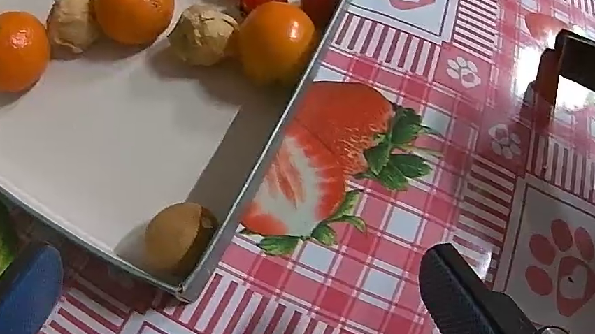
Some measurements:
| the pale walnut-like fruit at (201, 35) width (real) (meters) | 0.025 |
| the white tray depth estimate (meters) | 0.183 |
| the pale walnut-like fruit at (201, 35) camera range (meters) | 0.179 |
